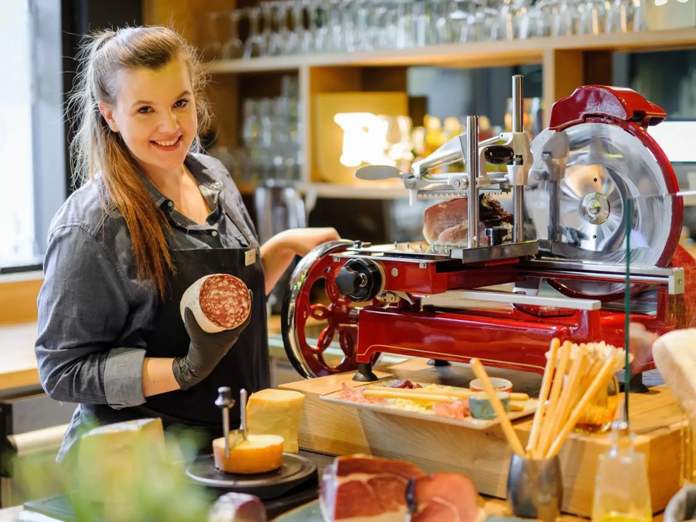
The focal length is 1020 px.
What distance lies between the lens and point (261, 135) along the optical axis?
3989mm

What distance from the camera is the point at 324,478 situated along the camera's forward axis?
1.31 m

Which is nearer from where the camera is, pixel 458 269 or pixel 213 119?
pixel 458 269

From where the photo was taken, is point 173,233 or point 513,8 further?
point 513,8

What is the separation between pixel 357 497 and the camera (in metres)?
1.28

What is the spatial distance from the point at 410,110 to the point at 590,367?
2.70 meters

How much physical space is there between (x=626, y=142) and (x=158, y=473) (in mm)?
907

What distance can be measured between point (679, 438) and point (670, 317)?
0.92 feet

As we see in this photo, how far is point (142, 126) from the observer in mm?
1982

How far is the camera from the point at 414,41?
349 cm

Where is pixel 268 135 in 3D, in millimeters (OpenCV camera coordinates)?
(-309, -487, 3971)

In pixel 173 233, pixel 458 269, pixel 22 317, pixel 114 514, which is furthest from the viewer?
pixel 22 317

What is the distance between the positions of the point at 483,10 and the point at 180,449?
84.6 inches

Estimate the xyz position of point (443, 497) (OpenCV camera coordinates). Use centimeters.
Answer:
(12, 29, 126)

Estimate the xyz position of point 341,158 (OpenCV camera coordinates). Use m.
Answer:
(-0.03, -0.38, 3.76)

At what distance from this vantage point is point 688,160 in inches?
118

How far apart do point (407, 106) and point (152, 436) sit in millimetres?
2734

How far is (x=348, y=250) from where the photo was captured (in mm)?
1822

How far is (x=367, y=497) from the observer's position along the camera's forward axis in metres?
1.28

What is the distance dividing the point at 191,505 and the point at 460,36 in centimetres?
251

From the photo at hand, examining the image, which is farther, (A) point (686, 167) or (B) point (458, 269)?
(A) point (686, 167)

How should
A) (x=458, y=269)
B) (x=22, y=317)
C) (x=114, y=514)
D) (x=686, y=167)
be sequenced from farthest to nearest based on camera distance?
(x=22, y=317) → (x=686, y=167) → (x=458, y=269) → (x=114, y=514)

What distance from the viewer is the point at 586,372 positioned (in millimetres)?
1362
